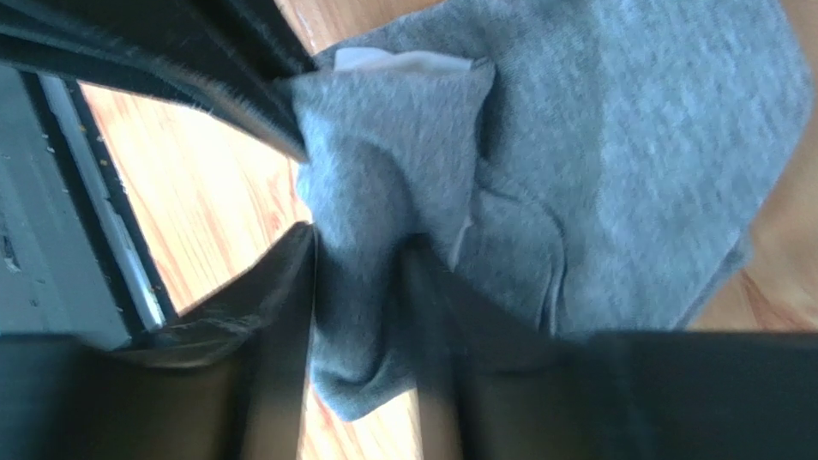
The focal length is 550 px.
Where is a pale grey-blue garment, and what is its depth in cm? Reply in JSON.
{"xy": [580, 158], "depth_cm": 12.5}
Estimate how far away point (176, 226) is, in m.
0.223
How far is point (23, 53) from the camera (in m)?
0.115
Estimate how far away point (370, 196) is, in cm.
12.1
